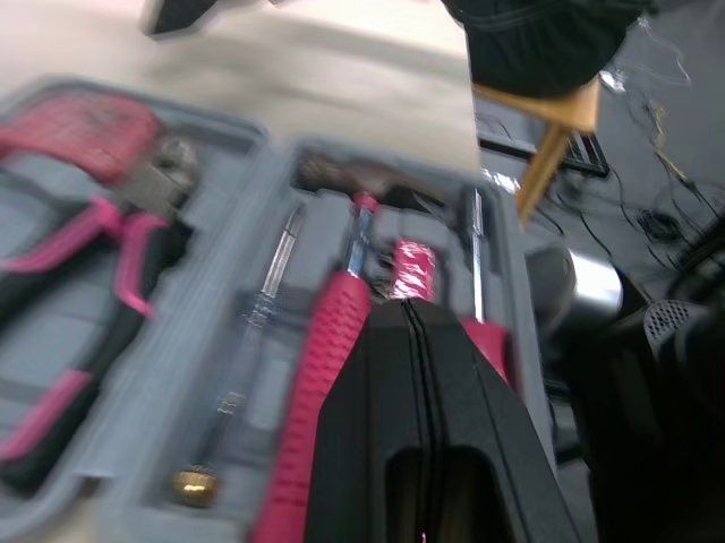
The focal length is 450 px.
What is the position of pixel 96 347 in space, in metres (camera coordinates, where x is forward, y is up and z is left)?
(0.141, -0.025, 0.086)

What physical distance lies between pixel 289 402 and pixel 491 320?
8.7cm

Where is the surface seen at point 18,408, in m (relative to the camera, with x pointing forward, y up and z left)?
(0.127, -0.041, 0.100)

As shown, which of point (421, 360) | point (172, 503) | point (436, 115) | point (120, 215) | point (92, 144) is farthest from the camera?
point (436, 115)

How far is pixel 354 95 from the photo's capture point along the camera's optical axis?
318 millimetres

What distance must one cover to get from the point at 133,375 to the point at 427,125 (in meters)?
0.247

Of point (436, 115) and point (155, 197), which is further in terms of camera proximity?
point (436, 115)

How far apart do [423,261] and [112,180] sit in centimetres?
13.8

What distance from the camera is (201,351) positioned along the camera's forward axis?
5.93 inches

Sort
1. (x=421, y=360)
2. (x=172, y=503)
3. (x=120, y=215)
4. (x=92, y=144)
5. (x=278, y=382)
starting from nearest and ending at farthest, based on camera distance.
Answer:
(x=421, y=360)
(x=172, y=503)
(x=278, y=382)
(x=120, y=215)
(x=92, y=144)

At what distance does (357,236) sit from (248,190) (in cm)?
5.6

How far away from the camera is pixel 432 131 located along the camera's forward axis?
0.306 m

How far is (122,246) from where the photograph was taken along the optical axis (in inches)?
6.60

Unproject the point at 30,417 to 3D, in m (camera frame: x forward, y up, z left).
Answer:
(0.123, -0.042, 0.094)

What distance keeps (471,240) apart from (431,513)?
0.163 m

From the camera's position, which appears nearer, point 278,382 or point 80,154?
point 278,382

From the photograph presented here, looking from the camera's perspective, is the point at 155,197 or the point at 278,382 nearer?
the point at 278,382

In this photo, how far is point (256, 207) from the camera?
0.659ft

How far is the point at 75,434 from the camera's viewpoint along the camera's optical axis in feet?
0.418

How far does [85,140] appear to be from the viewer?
0.667ft

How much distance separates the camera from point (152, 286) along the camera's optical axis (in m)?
0.159

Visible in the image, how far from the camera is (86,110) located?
0.719ft
